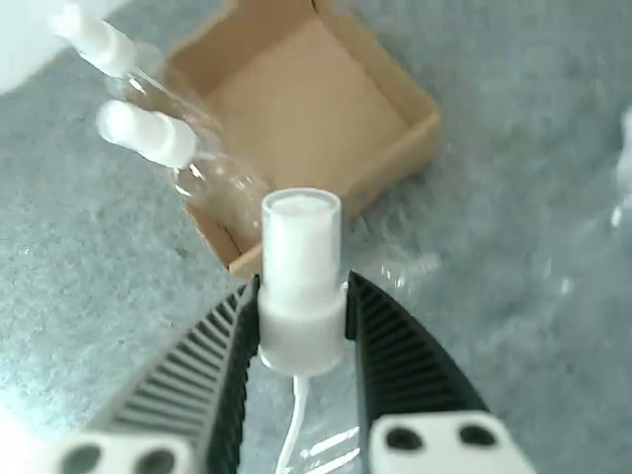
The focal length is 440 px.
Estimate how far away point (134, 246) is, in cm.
35.0
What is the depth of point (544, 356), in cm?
26.9
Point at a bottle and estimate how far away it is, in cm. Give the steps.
Pixel: (215, 182)
Endpoints: (174, 181), (212, 134)
Span in pixels = √((212 - 174)² + (181 - 134)²) = 60 px
True span ≈ 3.6 cm
Depth = focal length · true span / span in pixels = 440 · 3.6 / 60 = 26.4 cm
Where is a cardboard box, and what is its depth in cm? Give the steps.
Pixel: (312, 103)
Endpoints: (246, 158), (375, 40)
Span in pixels = √((375 - 246)² + (158 - 40)²) = 175 px
True span ≈ 12.7 cm
Depth = focal length · true span / span in pixels = 440 · 12.7 / 175 = 31.9 cm
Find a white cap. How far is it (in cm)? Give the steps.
Pixel: (161, 137)
Endpoints: (139, 152), (154, 111)
Span in pixels = √((154 - 139)² + (152 - 111)²) = 44 px
True span ≈ 2.1 cm
Depth = focal length · true span / span in pixels = 440 · 2.1 / 44 = 21.0 cm
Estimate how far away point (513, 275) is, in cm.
28.6
